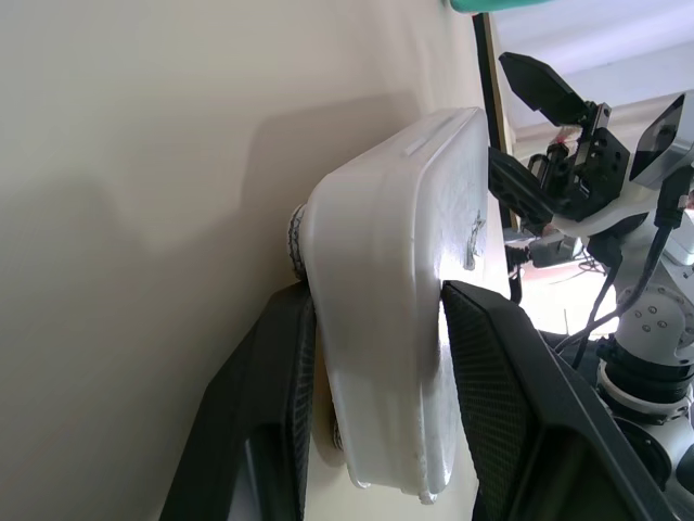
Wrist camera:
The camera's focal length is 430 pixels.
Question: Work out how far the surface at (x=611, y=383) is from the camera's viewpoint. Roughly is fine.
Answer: 349 millimeters.

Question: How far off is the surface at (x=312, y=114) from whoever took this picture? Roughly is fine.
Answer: 120 millimeters.

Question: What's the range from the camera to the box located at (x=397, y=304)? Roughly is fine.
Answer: 83 millimeters.

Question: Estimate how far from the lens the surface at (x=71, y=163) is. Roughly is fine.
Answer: 62 millimeters.

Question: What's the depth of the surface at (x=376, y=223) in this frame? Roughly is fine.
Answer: 80 millimeters.

